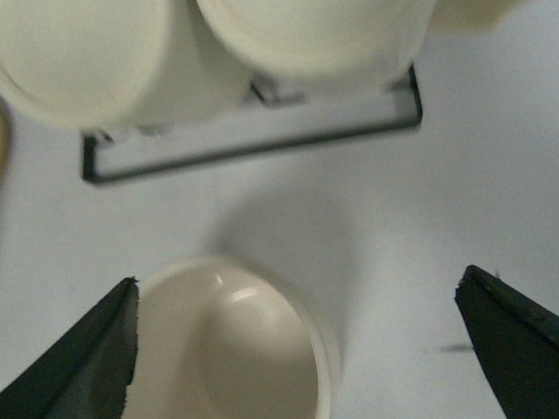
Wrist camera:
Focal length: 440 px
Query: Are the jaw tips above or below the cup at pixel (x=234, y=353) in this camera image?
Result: above
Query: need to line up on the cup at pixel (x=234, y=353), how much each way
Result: left: 14 mm, down: 138 mm
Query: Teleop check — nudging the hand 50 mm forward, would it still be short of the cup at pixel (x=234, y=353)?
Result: yes
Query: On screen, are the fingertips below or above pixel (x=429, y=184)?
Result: below
